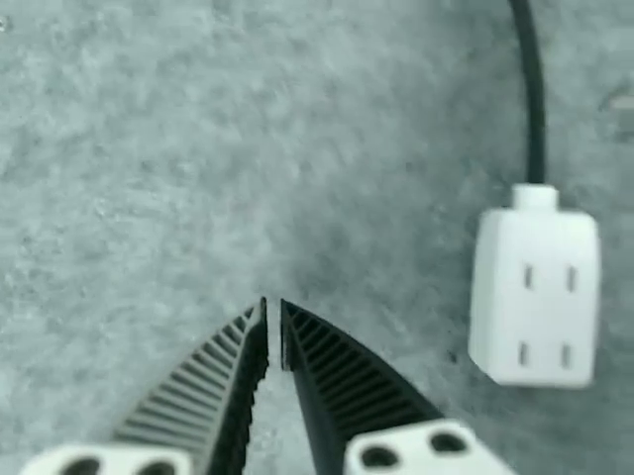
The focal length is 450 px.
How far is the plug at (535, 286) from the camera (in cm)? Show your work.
Actual size ≈ 5.7 cm
Endpoints: (530, 385), (542, 185)
Size in pixels = √((542 − 530)² + (385 − 185)²) = 200 px
Distance from the camera = focal length × actual size ÷ size in pixels = 450 × 5.7 ÷ 200 = 12.8 cm
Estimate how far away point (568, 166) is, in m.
0.143
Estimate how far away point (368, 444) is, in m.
0.071
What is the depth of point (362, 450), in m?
0.070
